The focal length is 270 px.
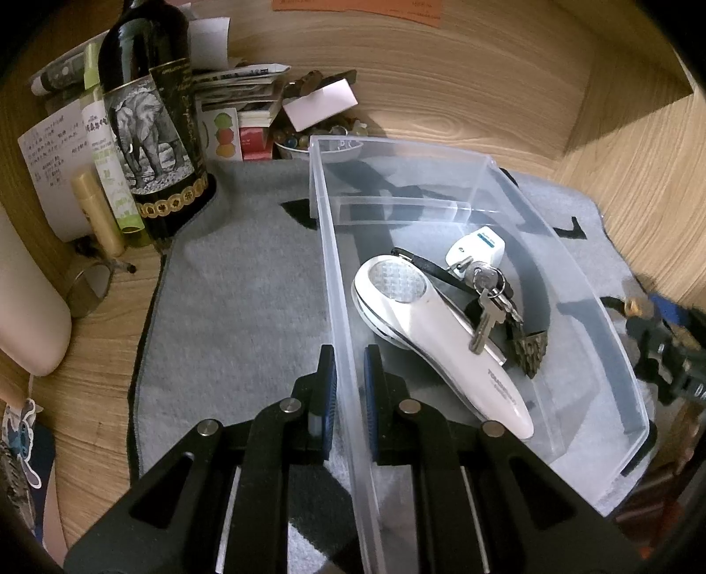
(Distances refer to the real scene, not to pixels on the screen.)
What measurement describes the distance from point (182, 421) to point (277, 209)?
0.186m

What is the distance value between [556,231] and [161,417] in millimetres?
448

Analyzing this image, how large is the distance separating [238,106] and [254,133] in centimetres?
3.3

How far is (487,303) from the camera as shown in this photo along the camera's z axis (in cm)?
15.9

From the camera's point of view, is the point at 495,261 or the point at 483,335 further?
the point at 495,261

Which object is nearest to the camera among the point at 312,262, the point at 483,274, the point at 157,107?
the point at 157,107

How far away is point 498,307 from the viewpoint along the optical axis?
0.166 meters

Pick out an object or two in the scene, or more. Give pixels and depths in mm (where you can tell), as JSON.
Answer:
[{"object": "clear bin", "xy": [335, 247]}, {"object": "grey mat", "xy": [230, 309], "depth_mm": 170}]

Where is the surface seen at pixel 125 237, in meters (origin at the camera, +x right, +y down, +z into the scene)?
(-0.229, -0.049, 0.200)

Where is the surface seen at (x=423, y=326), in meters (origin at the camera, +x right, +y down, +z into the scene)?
(0.037, 0.022, 0.139)

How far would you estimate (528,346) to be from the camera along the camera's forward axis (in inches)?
5.73

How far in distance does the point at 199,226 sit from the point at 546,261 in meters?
0.264

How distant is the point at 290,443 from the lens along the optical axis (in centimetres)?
6.5

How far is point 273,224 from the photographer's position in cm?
22.0

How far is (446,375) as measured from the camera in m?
0.134

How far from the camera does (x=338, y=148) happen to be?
7.28 inches

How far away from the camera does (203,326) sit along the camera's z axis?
0.526 feet

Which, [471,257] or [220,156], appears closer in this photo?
[471,257]
